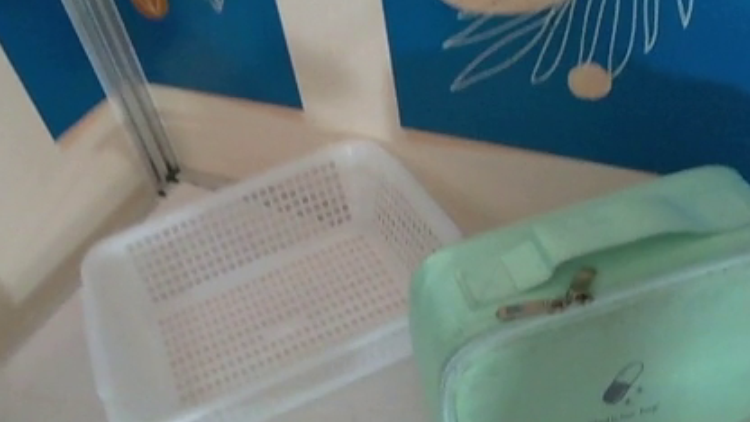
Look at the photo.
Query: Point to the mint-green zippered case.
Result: (617,323)
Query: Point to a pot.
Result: I don't see any pot in this image.
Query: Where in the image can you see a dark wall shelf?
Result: This photo doesn't show any dark wall shelf.
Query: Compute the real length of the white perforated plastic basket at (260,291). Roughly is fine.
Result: Roughly 36 centimeters at its longest.
